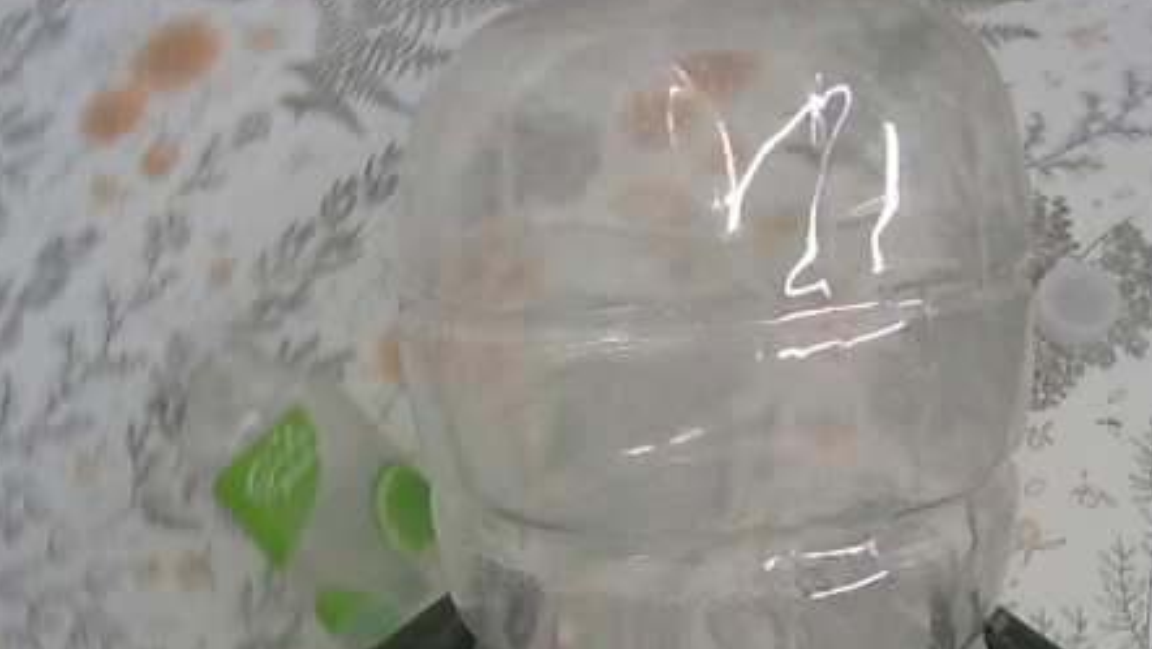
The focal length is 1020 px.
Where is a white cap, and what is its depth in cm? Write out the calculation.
Position in the image: (1077, 298)
Edge pixels: (1038, 286), (1115, 324)
Size in the image = √((1115 - 1038)² + (324 - 286)²) = 86 px
True size ≈ 3.3 cm
Depth = focal length · true size / size in the image = 1020 · 3.3 / 86 = 39.1 cm
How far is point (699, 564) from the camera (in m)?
0.09
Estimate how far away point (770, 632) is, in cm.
9.2
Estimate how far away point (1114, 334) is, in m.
0.39
